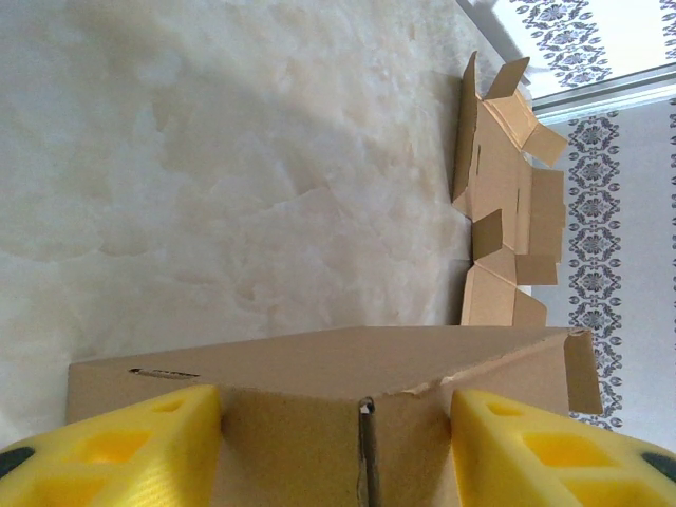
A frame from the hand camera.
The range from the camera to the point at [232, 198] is 23.1 centimeters.
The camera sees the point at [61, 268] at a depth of 16.7 centimeters.
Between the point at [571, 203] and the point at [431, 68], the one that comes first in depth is the point at [431, 68].
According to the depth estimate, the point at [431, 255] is 39.9 centimeters from the camera.
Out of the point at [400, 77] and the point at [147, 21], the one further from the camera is the point at [400, 77].
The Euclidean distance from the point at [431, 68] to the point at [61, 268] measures 37.1 centimeters.
